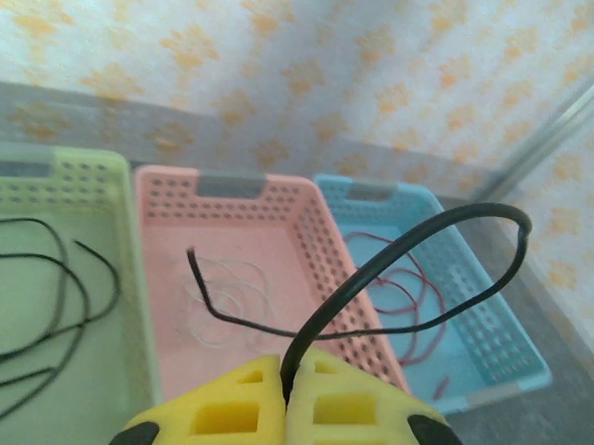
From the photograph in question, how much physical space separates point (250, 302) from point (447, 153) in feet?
1.499

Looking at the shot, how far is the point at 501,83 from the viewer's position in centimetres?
60.1

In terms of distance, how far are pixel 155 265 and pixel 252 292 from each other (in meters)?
0.109

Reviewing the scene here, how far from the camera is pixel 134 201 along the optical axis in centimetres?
35.4

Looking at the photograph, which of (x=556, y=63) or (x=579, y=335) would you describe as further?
(x=579, y=335)

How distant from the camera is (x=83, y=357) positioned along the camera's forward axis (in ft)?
1.074

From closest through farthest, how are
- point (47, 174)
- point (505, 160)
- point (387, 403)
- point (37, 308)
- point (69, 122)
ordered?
point (387, 403)
point (37, 308)
point (47, 174)
point (69, 122)
point (505, 160)

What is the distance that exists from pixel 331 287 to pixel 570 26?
495 millimetres

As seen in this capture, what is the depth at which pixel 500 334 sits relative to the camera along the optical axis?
48.2 cm

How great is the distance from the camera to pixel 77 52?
1.293ft

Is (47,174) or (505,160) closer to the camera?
(47,174)

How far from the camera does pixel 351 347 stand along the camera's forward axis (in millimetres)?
404

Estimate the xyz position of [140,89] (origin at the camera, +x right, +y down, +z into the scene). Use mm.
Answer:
(-178, -150, 443)

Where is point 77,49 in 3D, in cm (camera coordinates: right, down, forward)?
(-22.1, -17.4, 39.2)

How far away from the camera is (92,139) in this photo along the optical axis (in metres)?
0.471

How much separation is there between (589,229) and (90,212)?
0.750 m

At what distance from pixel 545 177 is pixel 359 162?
0.364 meters

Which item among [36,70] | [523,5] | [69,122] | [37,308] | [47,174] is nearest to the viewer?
[37,308]

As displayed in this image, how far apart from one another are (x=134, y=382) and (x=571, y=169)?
0.750 m

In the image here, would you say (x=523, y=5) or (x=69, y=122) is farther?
(x=523, y=5)

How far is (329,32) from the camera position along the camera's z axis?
1.502 feet

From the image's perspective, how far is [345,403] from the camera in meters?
0.071

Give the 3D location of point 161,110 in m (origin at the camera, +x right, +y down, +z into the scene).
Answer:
(-0.163, -0.134, 0.471)
